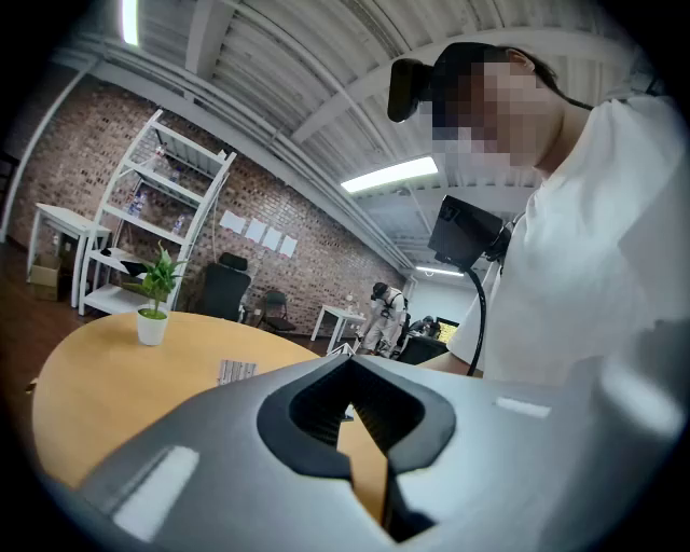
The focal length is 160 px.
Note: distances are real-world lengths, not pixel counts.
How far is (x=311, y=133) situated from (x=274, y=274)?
6.767 feet

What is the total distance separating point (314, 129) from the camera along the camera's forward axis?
1541 millimetres

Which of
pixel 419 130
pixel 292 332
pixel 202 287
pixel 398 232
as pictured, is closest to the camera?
pixel 419 130

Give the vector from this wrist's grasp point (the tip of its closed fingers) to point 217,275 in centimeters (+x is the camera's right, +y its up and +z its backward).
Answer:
(-148.5, 4.3, -146.0)

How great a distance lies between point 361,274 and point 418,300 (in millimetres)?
2088

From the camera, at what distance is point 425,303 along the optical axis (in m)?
4.523

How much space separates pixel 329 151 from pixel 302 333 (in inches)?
125.88

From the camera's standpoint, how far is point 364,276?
4.073 metres

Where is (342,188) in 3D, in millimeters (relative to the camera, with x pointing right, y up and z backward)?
(-76, 1437, -2513)

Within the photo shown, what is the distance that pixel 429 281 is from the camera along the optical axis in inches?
181.24

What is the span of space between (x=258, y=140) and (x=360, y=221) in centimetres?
223.4

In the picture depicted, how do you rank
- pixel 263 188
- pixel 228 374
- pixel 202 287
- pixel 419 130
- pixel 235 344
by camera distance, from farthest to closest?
pixel 263 188
pixel 202 287
pixel 419 130
pixel 235 344
pixel 228 374

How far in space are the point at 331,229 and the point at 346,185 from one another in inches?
48.26

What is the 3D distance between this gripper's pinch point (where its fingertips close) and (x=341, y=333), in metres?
3.443

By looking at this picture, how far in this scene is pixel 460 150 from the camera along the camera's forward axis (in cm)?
140.9

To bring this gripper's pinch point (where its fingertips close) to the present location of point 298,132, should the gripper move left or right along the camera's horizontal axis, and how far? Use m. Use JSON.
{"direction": "left", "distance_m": 0.622}

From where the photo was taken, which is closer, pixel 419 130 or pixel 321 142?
pixel 419 130

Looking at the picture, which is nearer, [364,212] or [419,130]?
[419,130]

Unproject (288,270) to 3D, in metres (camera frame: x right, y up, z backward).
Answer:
(-0.977, 0.075, -2.627)

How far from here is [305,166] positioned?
2099 millimetres

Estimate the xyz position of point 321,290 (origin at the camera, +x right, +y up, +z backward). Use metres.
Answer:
(-0.496, -0.318, -3.182)

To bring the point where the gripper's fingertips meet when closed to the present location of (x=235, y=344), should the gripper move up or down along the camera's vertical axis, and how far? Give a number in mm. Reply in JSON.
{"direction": "down", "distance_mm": 258}

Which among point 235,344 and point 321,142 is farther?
point 321,142

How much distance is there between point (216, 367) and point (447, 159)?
2.736m

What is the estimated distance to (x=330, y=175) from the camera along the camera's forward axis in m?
2.687

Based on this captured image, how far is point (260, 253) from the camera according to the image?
2.260 metres

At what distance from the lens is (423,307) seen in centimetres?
452.1
